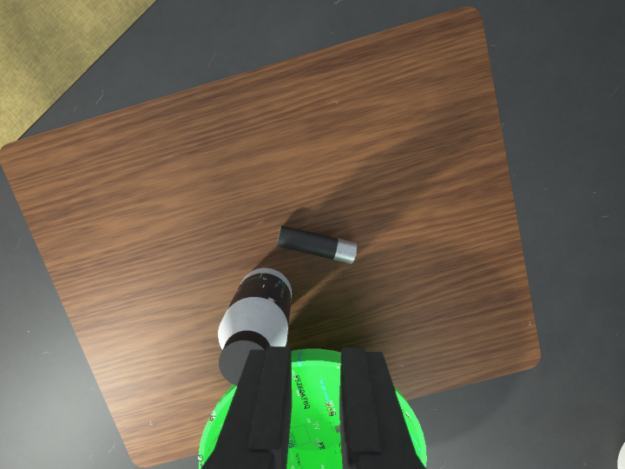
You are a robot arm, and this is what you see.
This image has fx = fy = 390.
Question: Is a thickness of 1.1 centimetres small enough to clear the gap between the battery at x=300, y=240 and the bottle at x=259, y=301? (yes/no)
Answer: yes

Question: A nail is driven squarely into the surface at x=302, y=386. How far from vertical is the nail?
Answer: 0°

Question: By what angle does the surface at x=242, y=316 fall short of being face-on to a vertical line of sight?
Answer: 66°

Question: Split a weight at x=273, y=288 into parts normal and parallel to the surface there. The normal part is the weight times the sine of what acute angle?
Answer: 0°

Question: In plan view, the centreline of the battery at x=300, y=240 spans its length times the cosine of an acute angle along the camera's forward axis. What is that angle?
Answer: 73°

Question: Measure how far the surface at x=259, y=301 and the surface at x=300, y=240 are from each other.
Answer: 7.2 centimetres

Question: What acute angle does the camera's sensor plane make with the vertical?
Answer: 78°

